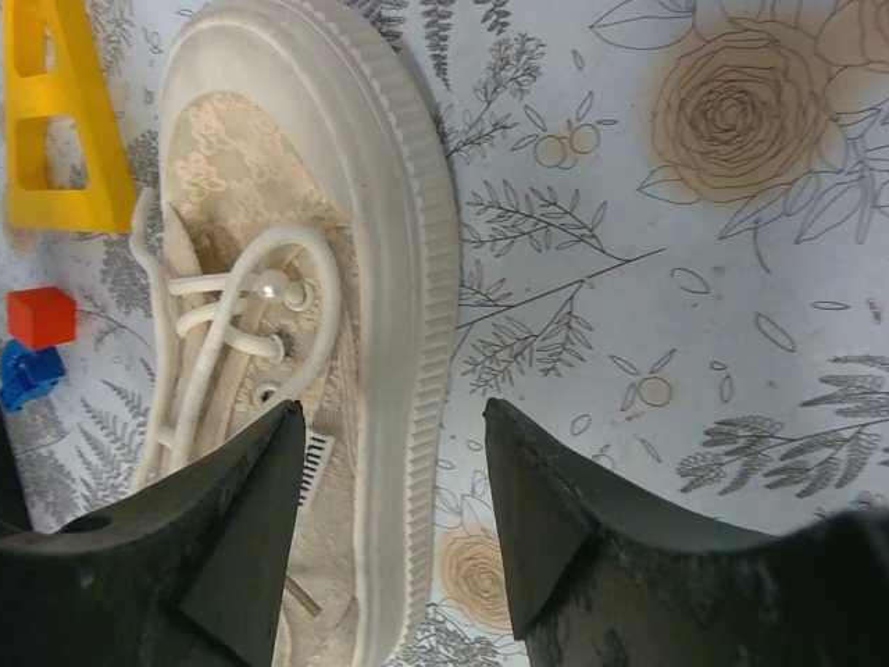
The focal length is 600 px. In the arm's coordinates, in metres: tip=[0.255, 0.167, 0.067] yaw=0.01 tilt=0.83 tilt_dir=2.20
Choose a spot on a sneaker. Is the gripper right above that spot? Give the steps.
Sneaker: pixel (303, 277)
Going straight down, the gripper lands at: (499, 357)
Gap right in the picture ~ -0.041 m
Gap up in the picture ~ 0.030 m
Picture right, in the arm's axes = (cos(yaw), sin(yaw)) = (cos(0.01), sin(0.01)) = (1.000, 0.010)
Picture up, in the arm's axes = (-sin(yaw), cos(yaw)) = (-0.010, 1.000)
Move = gap right * picture right + gap up * picture up = -0.041 * (1.000, 0.010) + 0.030 * (-0.010, 1.000) = (-0.041, 0.030) m
New position = tip + move = (0.255, 0.167) + (-0.041, 0.030) = (0.214, 0.197) m
Length of the move = sqrt((-0.041)**2 + 0.030**2) = 0.051 m
Lined up (within 0.02 m)? 0.051 >= 0.02, so no
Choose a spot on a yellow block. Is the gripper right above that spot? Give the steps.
Yellow block: pixel (46, 93)
Going straight down, the gripper lands at: (499, 357)
Gap right in the picture ~ -0.225 m
Gap up in the picture ~ 0.103 m
Picture right, in the arm's axes = (cos(yaw), sin(yaw)) = (cos(0.01), sin(0.01)) = (1.000, 0.010)
Picture up, in the arm's axes = (-sin(yaw), cos(yaw)) = (-0.010, 1.000)
Move = gap right * picture right + gap up * picture up = -0.225 * (1.000, 0.010) + 0.103 * (-0.010, 1.000) = (-0.226, 0.101) m
New position = tip + move = (0.255, 0.167) + (-0.226, 0.101) = (0.029, 0.268) m
Length of the move = sqrt((-0.226)**2 + 0.101**2) = 0.248 m
Lined up (within 0.02 m)? 0.248 >= 0.02, so no
